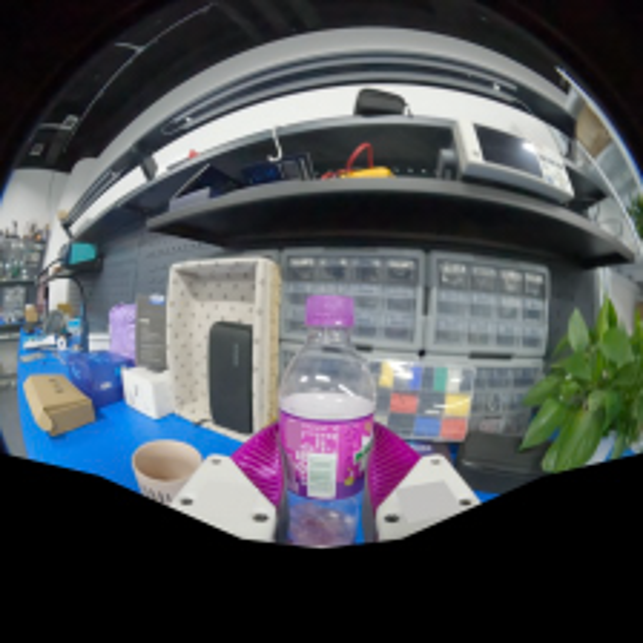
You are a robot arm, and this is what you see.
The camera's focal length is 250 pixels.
Along the camera's viewing axis, the spot at (239, 165) is 57.0 centimetres out.
Measured in 3D, the distance from the spot at (239, 165) to the spot at (411, 139) is 45.3 centimetres.
Of the spot at (216, 486) and the spot at (429, 305), the one with the larger depth is the spot at (429, 305).
Relative to the camera, the spot at (354, 225) sits at a depth of 49.7 centimetres.
Measured from the camera, the spot at (162, 400) is 46.4 centimetres away.
The camera depth at the spot at (420, 124) is 35.5 centimetres.
The image puts the spot at (411, 139) at a depth of 41.5 centimetres.
